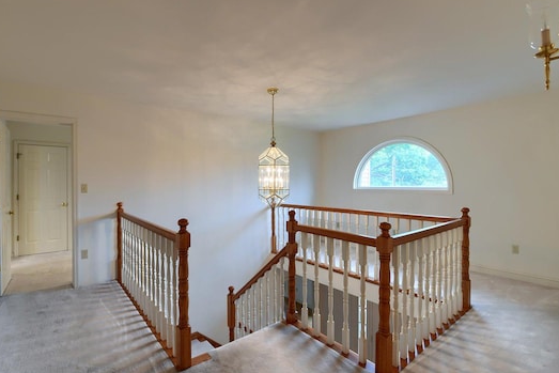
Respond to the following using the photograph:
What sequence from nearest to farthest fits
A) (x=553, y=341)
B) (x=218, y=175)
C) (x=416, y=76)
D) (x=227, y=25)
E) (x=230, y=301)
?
(x=227, y=25) < (x=553, y=341) < (x=416, y=76) < (x=230, y=301) < (x=218, y=175)

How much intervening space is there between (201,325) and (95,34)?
4.10 m

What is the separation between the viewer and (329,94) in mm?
3542

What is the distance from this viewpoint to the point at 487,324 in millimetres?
2644

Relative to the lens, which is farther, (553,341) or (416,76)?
(416,76)

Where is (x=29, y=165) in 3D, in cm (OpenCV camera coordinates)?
(-436, -37, 462)

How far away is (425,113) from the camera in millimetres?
4670

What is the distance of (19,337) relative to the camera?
214 cm

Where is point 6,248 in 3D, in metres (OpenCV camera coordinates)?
(-3.34, 0.76, 3.23)

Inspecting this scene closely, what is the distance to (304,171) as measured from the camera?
5.88 meters

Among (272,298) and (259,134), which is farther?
(259,134)

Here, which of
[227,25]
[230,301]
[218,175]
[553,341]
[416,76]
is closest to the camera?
[227,25]

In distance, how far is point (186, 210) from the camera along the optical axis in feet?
13.9

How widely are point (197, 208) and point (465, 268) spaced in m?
3.43

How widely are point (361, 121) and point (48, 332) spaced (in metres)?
5.04

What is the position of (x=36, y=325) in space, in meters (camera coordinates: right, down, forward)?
(-2.12, 1.21, 2.33)

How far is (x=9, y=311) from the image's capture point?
2569 millimetres

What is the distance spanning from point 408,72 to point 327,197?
3482 mm

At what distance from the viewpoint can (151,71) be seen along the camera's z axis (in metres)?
2.67

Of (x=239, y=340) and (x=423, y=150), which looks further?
(x=423, y=150)

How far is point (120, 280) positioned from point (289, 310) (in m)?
2.26

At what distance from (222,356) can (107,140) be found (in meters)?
2.95

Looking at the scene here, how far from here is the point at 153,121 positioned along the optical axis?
152 inches
